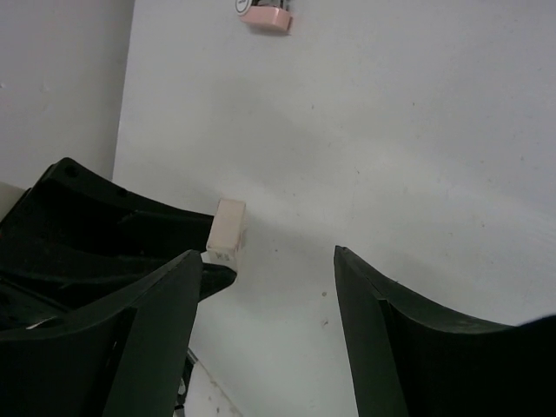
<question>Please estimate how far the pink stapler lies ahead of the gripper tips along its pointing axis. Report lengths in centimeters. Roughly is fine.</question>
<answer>27</answer>
